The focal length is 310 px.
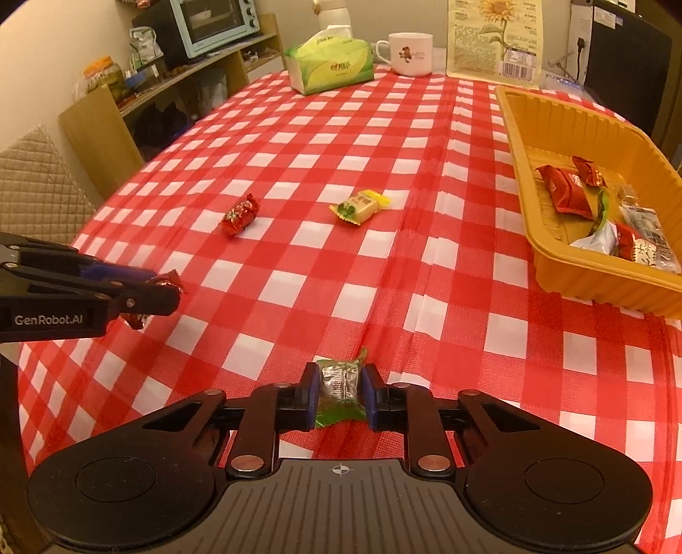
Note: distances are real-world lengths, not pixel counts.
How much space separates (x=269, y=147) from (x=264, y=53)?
3.858 feet

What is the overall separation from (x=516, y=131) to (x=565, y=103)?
0.152 m

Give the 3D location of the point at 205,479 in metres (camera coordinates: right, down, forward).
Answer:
(-0.025, 0.035, 0.049)

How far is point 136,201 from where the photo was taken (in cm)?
35.6

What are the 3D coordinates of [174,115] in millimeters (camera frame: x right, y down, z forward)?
(-666, -721, 1015)

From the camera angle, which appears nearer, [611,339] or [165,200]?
[611,339]

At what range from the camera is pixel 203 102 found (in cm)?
111.0

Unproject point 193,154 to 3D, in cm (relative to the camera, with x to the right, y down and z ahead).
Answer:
(-21.5, -20.5, 40.1)

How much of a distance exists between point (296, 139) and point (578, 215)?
0.332 m

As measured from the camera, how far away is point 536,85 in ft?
1.422

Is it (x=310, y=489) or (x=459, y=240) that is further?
(x=459, y=240)

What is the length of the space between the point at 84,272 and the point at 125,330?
0.307 ft

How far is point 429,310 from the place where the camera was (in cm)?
19.7

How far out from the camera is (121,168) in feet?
2.568

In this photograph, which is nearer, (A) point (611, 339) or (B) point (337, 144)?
(A) point (611, 339)

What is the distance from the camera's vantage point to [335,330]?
0.200m

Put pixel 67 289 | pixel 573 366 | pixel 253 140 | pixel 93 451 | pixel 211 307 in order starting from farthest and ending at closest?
pixel 253 140
pixel 211 307
pixel 573 366
pixel 67 289
pixel 93 451

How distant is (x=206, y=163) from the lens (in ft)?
1.226

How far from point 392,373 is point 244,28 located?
1500mm

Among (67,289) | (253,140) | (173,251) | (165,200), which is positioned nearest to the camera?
(67,289)

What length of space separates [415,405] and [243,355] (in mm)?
143

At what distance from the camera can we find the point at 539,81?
425 millimetres

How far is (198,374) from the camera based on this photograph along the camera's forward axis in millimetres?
195
